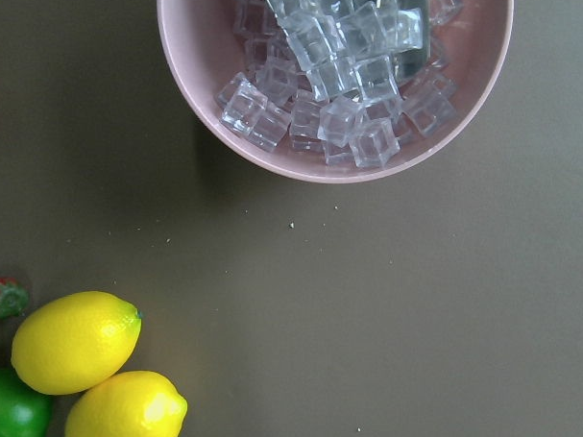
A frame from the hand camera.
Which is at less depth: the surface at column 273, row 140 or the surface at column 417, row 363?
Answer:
the surface at column 273, row 140
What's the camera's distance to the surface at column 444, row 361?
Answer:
36.4 cm
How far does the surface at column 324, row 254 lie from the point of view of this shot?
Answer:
35.6 cm
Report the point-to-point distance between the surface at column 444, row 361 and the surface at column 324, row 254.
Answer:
13.3 cm
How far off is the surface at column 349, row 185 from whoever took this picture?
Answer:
35.2 cm
